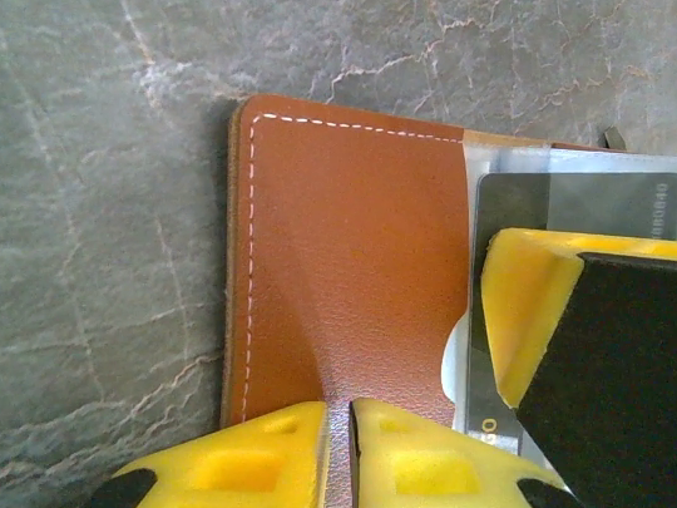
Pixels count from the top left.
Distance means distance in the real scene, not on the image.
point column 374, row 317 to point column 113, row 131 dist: 0.060m.
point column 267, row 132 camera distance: 0.079m.
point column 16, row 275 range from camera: 0.061m.
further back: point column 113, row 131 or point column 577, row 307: Point column 577, row 307.
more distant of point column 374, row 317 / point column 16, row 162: Point column 374, row 317.
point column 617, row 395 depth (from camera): 0.081m.
